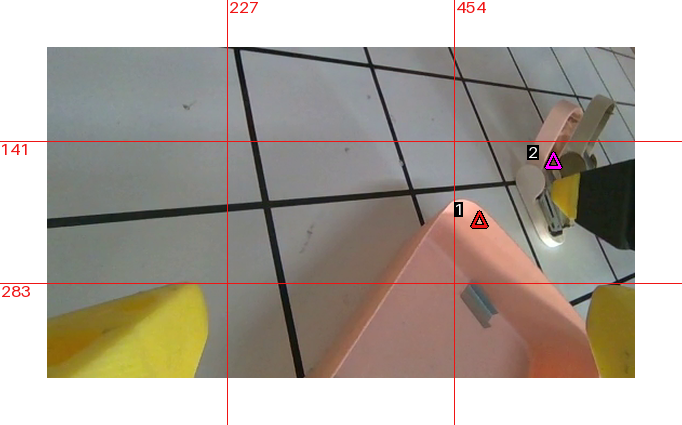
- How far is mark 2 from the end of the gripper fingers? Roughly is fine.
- 11 inches
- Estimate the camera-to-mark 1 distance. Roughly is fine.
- 10 inches
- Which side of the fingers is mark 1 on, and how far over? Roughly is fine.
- 2 inches to the right
